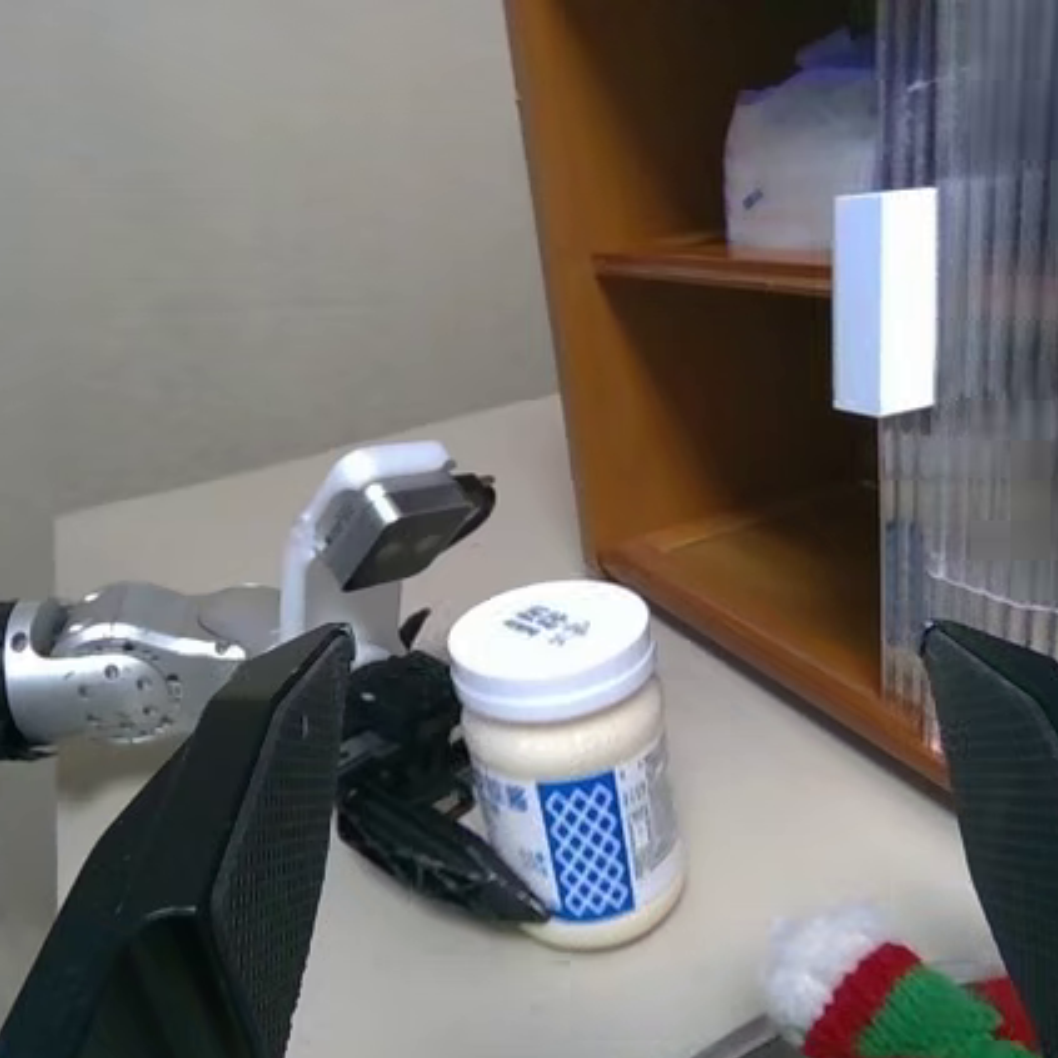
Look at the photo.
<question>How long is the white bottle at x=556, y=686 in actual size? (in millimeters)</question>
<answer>108</answer>
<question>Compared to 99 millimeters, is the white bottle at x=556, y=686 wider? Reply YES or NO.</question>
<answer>NO.</answer>
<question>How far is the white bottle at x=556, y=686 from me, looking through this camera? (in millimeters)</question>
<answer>260</answer>
